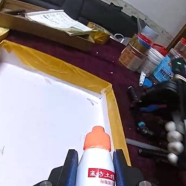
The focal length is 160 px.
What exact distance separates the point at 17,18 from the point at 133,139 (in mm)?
376

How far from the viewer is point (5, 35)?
32.5 centimetres

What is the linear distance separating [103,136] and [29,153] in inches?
4.19

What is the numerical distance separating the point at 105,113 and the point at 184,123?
0.464ft

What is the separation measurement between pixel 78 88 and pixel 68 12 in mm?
1287

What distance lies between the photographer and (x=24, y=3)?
472mm

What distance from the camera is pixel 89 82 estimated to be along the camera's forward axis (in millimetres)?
321

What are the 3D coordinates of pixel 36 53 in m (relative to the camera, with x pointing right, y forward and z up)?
(-0.102, 0.276, 0.073)

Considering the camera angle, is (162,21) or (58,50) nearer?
(58,50)

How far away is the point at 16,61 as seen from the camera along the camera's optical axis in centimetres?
27.4

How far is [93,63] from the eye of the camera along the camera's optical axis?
0.463 meters

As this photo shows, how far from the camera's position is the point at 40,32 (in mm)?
387

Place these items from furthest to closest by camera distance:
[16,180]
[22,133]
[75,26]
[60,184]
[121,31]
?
[121,31], [75,26], [22,133], [16,180], [60,184]

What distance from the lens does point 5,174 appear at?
5.41 inches

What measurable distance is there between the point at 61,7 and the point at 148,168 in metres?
1.467

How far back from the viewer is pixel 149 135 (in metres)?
0.332

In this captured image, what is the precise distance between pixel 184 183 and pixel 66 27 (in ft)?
1.633

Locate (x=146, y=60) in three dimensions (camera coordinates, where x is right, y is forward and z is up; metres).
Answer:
(0.202, 0.591, 0.126)

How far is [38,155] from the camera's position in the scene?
0.583ft

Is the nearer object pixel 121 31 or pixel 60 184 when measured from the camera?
pixel 60 184

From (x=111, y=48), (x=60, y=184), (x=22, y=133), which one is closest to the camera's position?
(x=60, y=184)

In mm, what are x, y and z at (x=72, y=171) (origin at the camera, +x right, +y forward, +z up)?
(-12, 88, -46)

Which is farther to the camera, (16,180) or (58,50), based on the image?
(58,50)
